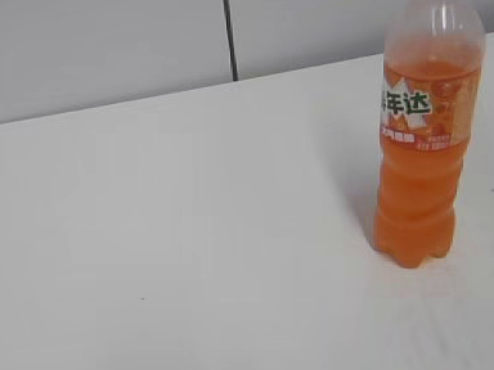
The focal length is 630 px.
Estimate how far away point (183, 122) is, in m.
0.686
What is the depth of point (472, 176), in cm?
55.8
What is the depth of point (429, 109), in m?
0.391
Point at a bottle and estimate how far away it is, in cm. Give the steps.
Location: (426, 123)
Opposite edges: (381, 112), (472, 122)
Span in pixels = √((472 - 381)² + (122 - 112)²) = 92 px
True span ≈ 5.6 cm
Distance from the camera = focal length · true span / span in pixels = 630 · 5.6 / 92 = 38.3 cm
